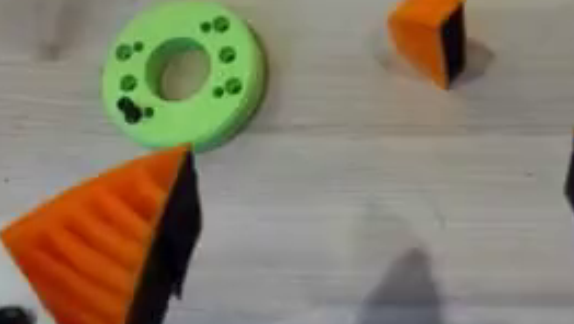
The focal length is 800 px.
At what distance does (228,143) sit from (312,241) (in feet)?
0.242

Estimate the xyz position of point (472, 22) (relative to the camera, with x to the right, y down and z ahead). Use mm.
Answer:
(104, -78, 440)

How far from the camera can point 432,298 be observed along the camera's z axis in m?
0.411

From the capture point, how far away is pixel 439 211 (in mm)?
421

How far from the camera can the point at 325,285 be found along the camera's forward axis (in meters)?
0.426

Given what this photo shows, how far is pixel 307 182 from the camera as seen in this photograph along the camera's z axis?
441 mm

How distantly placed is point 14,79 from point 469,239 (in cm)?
28.5

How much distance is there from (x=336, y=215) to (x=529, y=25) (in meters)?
0.150

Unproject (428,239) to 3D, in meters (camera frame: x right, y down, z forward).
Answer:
(0.074, 0.040, 0.418)

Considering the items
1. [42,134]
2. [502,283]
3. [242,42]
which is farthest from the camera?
[42,134]

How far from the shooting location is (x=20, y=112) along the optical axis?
1.610 ft

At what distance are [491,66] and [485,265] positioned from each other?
109 mm

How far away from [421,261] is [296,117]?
10.6cm

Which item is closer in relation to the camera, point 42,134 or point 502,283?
point 502,283

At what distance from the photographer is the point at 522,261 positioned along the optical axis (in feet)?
1.329

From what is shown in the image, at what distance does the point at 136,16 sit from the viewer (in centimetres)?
48.9

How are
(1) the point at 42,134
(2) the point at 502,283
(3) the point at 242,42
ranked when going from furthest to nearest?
(1) the point at 42,134, (3) the point at 242,42, (2) the point at 502,283

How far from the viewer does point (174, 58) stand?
1.539 ft

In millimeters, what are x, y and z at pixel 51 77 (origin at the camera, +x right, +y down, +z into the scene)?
(-139, -51, 492)

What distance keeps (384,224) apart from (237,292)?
85 millimetres

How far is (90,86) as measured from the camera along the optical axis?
1.591 ft

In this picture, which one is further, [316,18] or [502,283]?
[316,18]
